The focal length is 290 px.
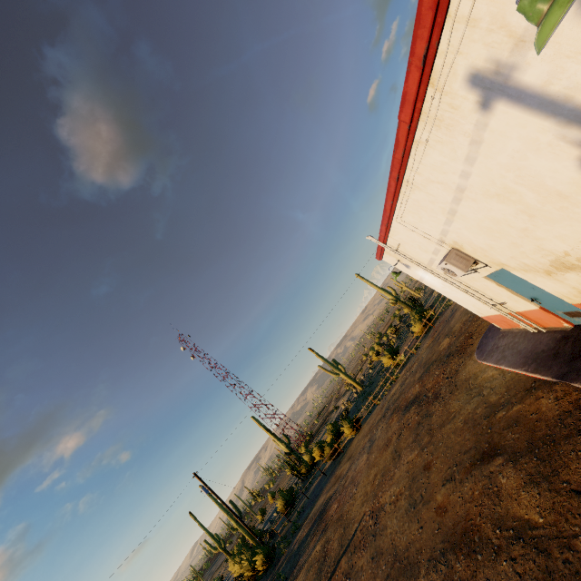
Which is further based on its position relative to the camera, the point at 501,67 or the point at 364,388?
the point at 364,388

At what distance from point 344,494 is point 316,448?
58.1ft

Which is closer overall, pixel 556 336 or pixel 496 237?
pixel 496 237

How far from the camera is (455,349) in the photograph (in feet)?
44.5

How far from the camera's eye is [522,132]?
10.7ft

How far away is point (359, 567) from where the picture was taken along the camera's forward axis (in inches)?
349

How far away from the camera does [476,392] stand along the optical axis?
9188 millimetres

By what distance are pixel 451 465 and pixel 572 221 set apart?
22.5 ft

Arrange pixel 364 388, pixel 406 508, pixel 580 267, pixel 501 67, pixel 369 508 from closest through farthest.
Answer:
pixel 501 67 < pixel 580 267 < pixel 406 508 < pixel 369 508 < pixel 364 388

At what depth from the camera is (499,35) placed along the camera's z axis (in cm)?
257

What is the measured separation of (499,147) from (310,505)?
25.9 metres

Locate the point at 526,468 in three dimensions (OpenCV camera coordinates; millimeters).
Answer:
(4435, 3358, 5469)

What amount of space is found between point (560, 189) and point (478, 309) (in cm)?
713

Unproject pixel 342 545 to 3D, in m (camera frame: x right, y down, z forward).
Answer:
(2.02, 9.83, 11.22)

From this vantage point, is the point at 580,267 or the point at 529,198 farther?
the point at 580,267

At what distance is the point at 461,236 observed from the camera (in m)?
6.14

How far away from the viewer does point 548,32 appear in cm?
176

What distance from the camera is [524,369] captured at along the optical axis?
24.7 feet

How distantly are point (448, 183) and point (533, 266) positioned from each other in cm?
247

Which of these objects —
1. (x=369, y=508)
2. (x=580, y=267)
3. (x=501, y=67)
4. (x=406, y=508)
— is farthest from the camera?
(x=369, y=508)

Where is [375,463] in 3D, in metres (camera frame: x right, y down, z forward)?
(4.01, 8.17, 13.72)

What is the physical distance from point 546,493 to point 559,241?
4.11m

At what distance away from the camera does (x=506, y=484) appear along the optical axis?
5.68m
